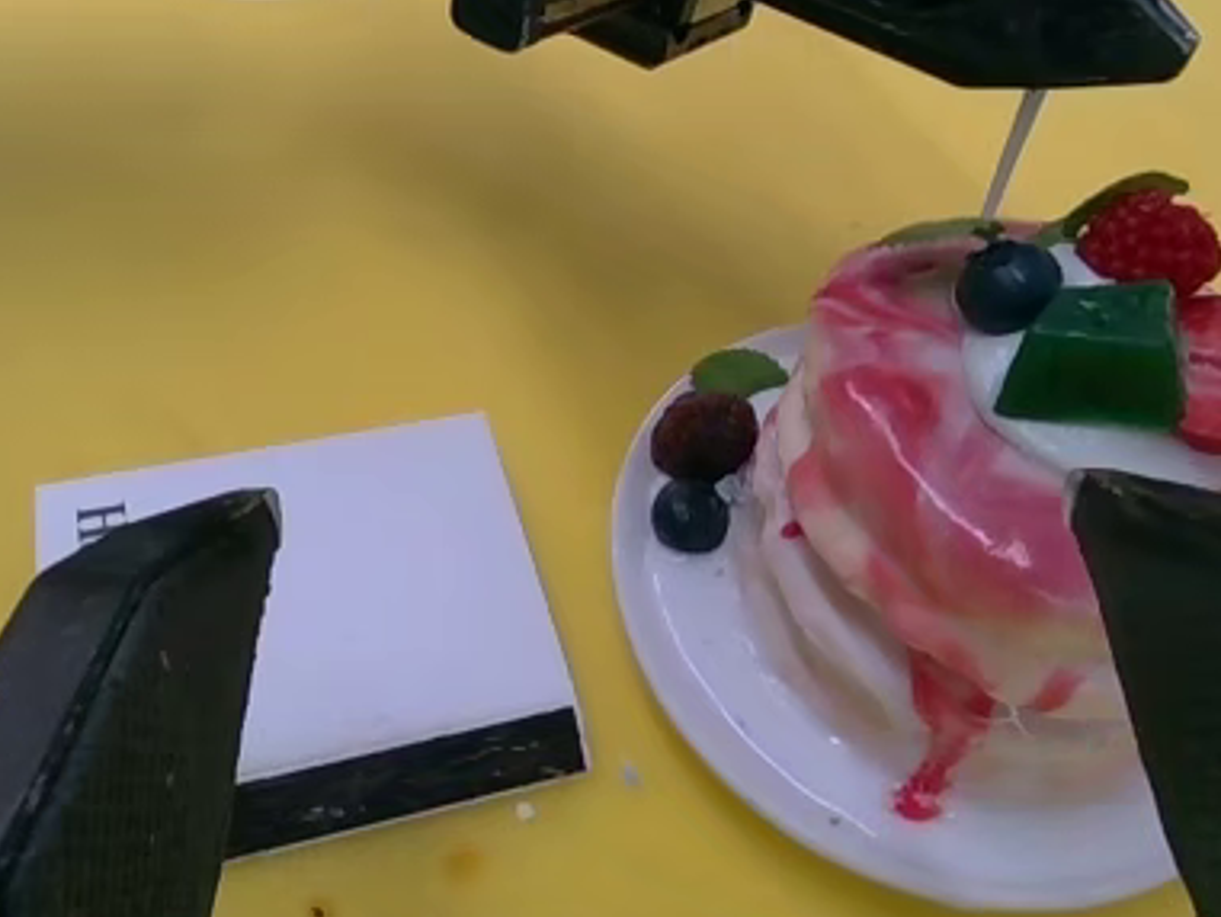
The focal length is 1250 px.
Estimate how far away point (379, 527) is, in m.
0.23
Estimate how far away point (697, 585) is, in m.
0.22
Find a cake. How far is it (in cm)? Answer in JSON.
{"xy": [1030, 472], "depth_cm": 16.7}
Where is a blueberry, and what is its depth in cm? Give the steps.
Location: (1007, 290)
Edge pixels: (967, 323), (1042, 249)
Apparent span = sqrt((1042 - 967)^2 + (323 - 249)^2) = 105 px
Real span ≈ 1.4 cm
Distance = focal length * real span / apparent span = 1250 * 1.4 / 105 = 16.7 cm
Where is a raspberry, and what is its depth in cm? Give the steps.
Location: (1152, 245)
Edge pixels: (1108, 203), (1197, 291)
Apparent span = sqrt((1197 - 1108)^2 + (291 - 203)^2) = 125 px
Real span ≈ 1.7 cm
Distance = focal length * real span / apparent span = 1250 * 1.7 / 125 = 17.0 cm
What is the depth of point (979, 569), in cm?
16.6
